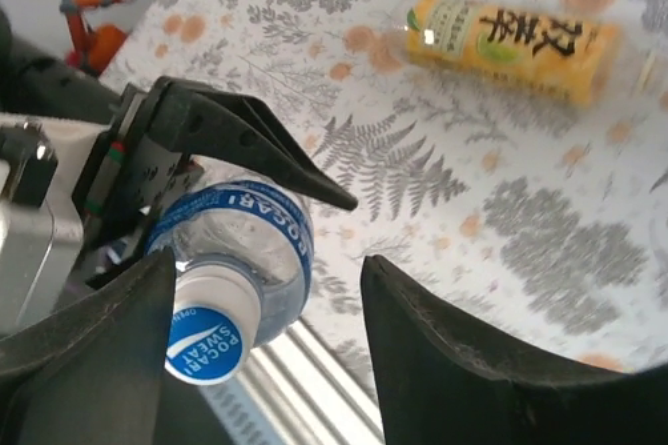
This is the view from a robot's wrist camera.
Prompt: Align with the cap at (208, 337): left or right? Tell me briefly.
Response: Left, I think.

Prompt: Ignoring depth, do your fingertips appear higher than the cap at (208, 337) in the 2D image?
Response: Yes.

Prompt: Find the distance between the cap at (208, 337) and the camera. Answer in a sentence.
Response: I'd estimate 153 millimeters.

